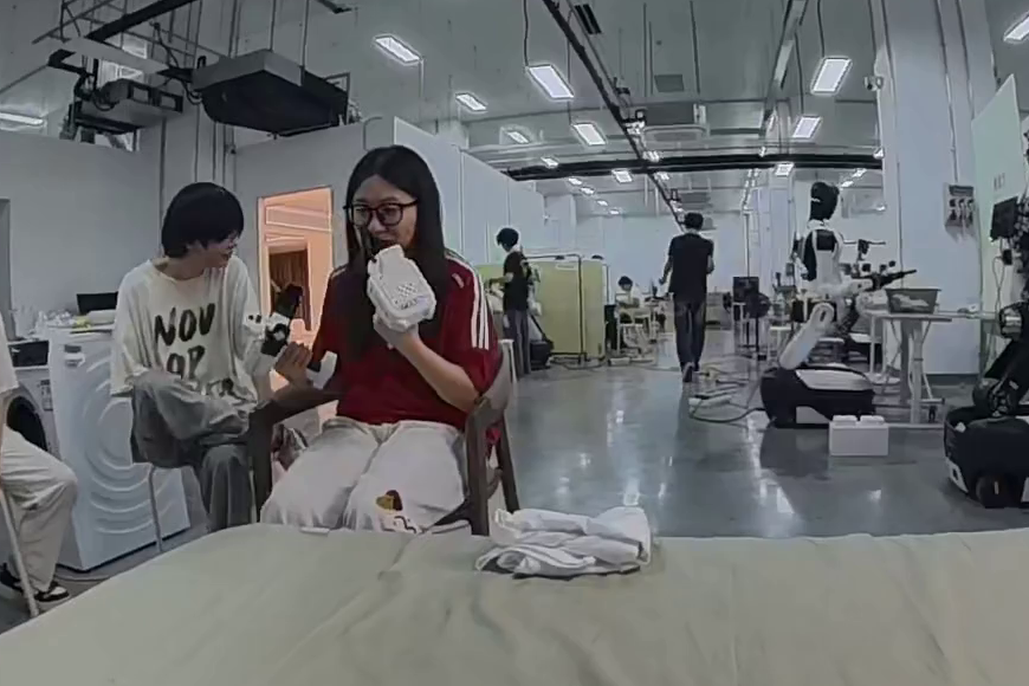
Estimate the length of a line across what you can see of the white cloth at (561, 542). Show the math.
Real size ≈ 22.5 cm
Edge pixels: (492, 544), (652, 540)
Size in the image = √((652 - 492)² + (544 - 540)²) = 160 px
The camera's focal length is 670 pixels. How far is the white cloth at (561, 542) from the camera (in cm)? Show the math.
Depth = focal length × real size / size in the image = 670 × 22.5 / 160 = 94.2 cm
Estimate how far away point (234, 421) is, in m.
1.521
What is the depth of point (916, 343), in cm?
393.0
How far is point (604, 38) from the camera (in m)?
7.522
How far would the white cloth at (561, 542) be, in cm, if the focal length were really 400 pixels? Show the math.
Depth = focal length × real size / size in the image = 400 × 22.5 / 160 = 56.2 cm
